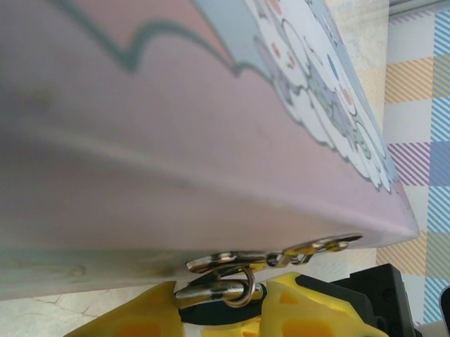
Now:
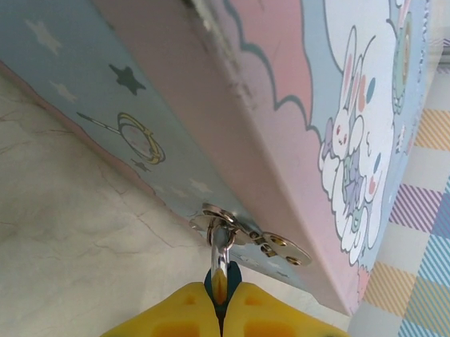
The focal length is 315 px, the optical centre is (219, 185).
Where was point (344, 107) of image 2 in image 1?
moved
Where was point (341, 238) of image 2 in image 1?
moved
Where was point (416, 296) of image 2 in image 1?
[432, 251]
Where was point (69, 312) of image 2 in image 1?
out of view
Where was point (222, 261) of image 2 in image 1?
moved
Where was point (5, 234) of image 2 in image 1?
out of view
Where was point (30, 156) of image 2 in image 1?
out of view
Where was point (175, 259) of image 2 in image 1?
hidden
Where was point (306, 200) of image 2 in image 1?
moved
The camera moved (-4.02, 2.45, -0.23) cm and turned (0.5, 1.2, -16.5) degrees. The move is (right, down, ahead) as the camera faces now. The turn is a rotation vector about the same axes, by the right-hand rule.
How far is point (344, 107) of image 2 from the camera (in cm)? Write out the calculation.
Same point in image 1: it moved, so can't triangulate
Depth by eye ~ 7.1 cm
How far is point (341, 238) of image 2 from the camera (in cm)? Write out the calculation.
Same point in image 1: it moved, so can't triangulate
Depth by eye ~ 9.2 cm
